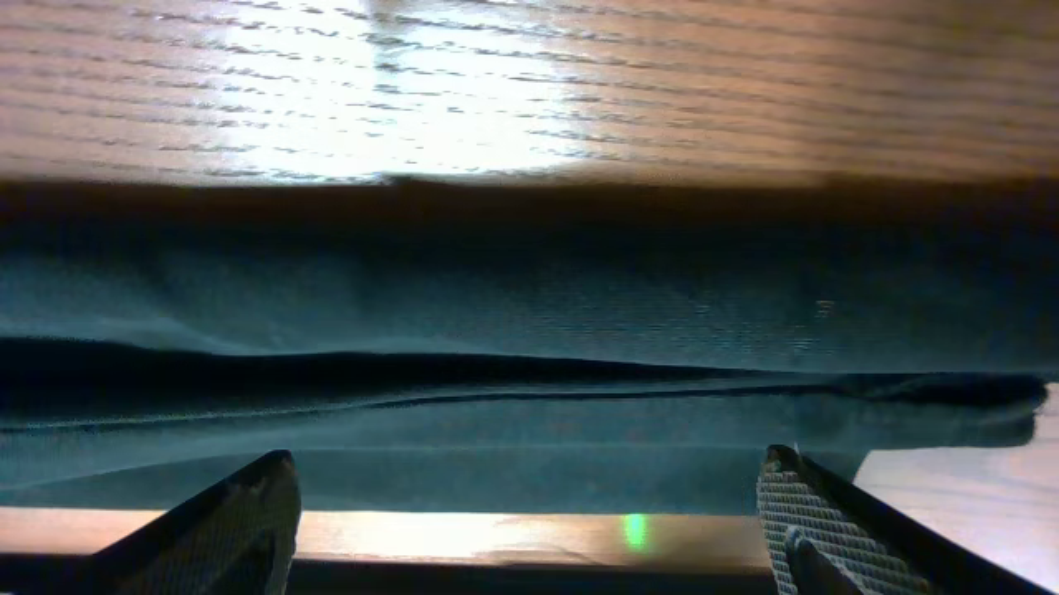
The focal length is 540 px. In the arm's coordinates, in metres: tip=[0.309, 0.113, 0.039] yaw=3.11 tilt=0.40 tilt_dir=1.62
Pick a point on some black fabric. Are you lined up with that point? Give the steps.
Black fabric: pixel (530, 331)
Spot straight below the gripper: (519, 343)
Error right in the image ≈ 0.002 m
Error up in the image ≈ 0.004 m
Image right, in the arm's axes = (cos(yaw), sin(yaw)) = (cos(3.11), sin(3.11)) = (-1.000, 0.032)
Image up, in the arm's axes = (-sin(yaw), cos(yaw)) = (-0.032, -1.000)
Move = error right * image right + error up * image up = 0.002 * (-1.000, 0.032) + 0.004 * (-0.032, -1.000) = (-0.002, -0.004) m
Target = tip + move = (0.309, 0.113) + (-0.002, -0.004) = (0.307, 0.109) m
Distance to move = sqrt((-0.002)^2 + (-0.004)^2) = 0.004 m
Lined up (within 0.02 m)? 0.004 < 0.02, so yes
